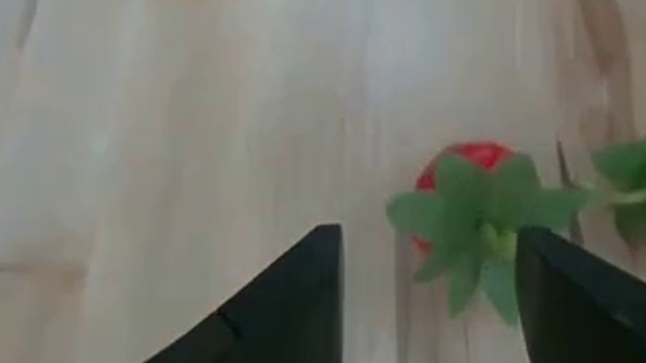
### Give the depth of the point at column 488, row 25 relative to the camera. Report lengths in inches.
7.6in or so.

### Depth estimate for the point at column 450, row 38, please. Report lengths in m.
That's 0.194m.

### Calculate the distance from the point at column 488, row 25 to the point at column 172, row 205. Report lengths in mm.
Around 105mm.

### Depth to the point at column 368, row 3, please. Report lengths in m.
It's roughly 0.208m from the lens.

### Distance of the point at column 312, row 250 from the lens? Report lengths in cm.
9.4cm or so.

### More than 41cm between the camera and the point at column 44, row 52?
no

